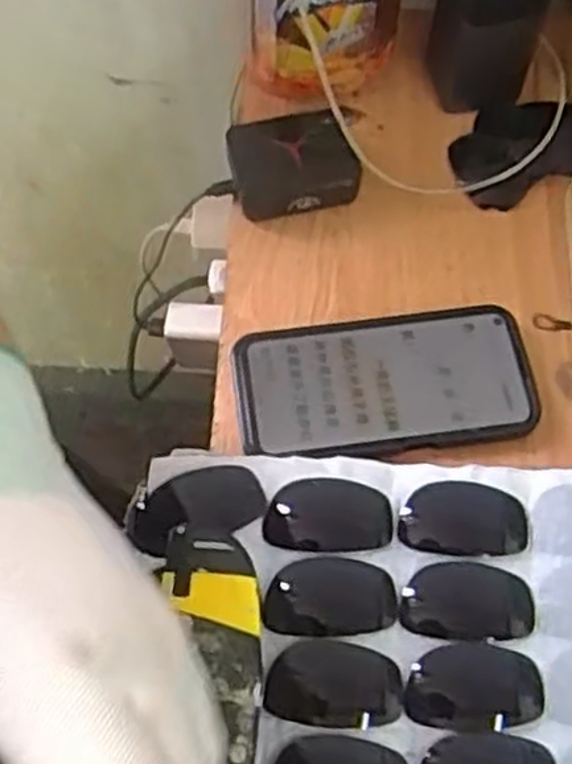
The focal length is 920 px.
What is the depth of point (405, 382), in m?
0.511
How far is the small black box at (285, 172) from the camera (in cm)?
56.9
